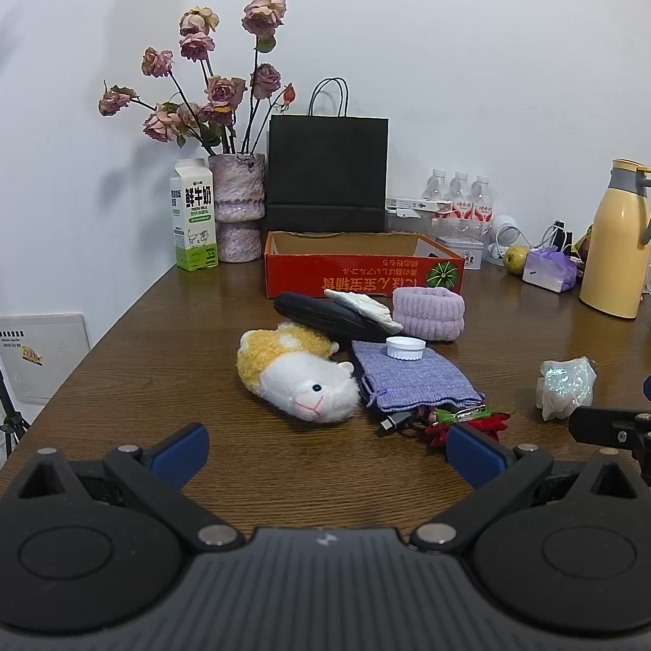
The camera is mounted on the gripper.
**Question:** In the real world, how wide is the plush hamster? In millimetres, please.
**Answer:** 112 mm

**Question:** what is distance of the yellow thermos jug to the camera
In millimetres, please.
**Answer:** 544 mm

